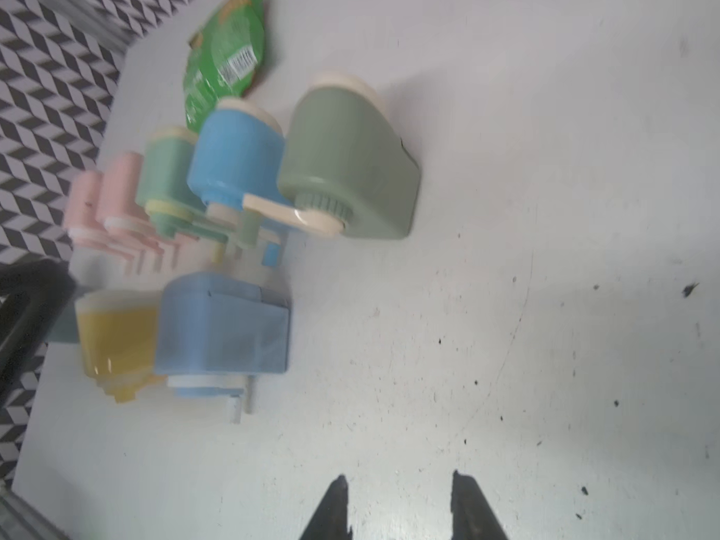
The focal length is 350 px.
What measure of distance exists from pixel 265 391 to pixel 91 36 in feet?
2.50

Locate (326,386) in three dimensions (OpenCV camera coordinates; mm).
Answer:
(-22, 77, 241)

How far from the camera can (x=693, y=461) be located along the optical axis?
136mm

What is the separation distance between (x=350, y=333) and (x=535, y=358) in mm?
116

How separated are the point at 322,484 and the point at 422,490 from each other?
0.234 feet

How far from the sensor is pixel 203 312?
23.1 centimetres

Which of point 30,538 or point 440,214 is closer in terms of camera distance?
point 440,214

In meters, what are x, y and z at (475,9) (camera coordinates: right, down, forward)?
(0.082, -0.170, 0.252)

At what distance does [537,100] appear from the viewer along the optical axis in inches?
8.31

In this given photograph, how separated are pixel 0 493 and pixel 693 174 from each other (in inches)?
34.17

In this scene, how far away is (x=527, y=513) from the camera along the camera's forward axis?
16.1 cm

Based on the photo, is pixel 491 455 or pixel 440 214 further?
pixel 440 214

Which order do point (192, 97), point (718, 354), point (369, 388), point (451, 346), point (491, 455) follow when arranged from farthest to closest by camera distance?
point (192, 97), point (369, 388), point (451, 346), point (491, 455), point (718, 354)

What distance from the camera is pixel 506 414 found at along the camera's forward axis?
6.96 inches

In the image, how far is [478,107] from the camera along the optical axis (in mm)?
231

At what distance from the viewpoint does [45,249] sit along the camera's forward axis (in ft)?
2.02

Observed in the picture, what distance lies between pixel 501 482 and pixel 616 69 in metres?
0.21

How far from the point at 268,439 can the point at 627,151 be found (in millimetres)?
282

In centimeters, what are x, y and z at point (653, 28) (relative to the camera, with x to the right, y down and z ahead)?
(15.6, -12.0, 18.7)

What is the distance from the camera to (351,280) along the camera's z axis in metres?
0.25

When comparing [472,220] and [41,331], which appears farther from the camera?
[472,220]

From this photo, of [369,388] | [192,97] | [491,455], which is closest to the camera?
[491,455]

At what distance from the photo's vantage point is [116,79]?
2.311 feet
